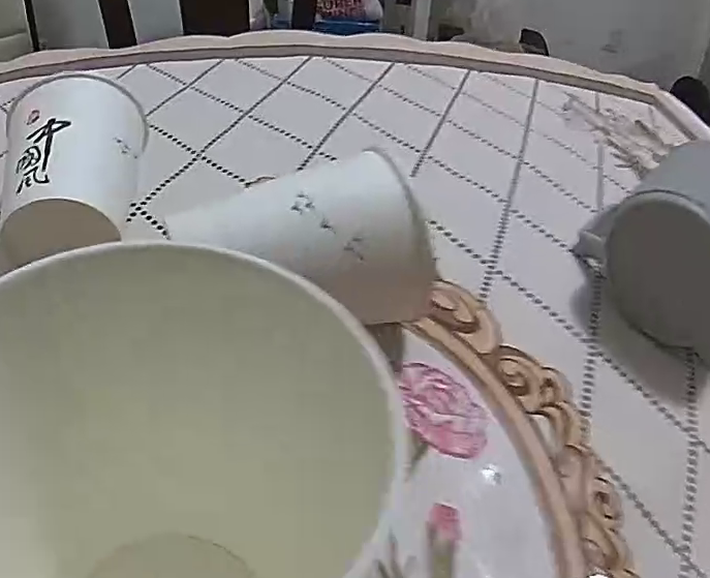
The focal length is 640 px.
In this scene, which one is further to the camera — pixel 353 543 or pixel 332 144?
pixel 332 144

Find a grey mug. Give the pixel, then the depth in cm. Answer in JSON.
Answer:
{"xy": [683, 256], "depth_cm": 26.6}

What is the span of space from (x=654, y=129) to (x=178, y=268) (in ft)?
1.732

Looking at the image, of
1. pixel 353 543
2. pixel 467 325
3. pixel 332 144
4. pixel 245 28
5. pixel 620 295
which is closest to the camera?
pixel 353 543

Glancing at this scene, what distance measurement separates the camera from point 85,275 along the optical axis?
0.114 meters

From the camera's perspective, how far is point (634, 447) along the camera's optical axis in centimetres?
24.3

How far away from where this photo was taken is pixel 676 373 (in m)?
0.283

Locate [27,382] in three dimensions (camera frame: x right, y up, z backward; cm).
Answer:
(-6.4, -1.7, -11.3)

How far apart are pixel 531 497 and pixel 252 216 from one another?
138 mm

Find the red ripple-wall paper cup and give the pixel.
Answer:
(130, 463)

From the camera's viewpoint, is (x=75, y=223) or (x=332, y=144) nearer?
(x=75, y=223)

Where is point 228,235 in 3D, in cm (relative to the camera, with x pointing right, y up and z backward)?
(-4.2, 1.9, -21.4)

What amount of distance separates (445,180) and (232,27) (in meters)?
0.813

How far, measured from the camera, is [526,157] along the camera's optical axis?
411 mm

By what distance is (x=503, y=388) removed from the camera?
0.252 meters

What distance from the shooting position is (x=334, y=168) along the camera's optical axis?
23.3cm

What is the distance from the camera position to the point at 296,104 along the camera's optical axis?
41.4cm

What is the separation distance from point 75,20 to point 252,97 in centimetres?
183.2

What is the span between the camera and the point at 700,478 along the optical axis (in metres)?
0.239
